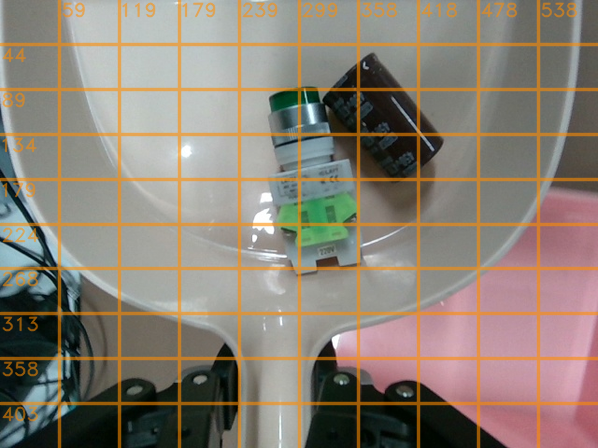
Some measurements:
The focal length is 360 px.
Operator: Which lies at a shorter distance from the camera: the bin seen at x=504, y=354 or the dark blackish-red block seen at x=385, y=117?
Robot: The dark blackish-red block.
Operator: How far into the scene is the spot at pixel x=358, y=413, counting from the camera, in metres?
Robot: 0.096m.
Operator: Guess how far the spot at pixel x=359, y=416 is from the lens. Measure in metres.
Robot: 0.097m.
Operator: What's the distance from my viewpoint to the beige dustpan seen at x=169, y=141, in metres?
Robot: 0.205m.
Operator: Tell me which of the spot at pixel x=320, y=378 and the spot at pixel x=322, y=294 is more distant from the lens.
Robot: The spot at pixel x=322, y=294.
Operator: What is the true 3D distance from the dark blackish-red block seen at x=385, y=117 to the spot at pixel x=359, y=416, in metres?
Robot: 0.137m.
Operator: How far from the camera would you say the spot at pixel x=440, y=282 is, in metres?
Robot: 0.157m.
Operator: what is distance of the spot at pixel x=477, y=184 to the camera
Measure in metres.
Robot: 0.184m.
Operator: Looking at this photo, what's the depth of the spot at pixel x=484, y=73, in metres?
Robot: 0.188m.
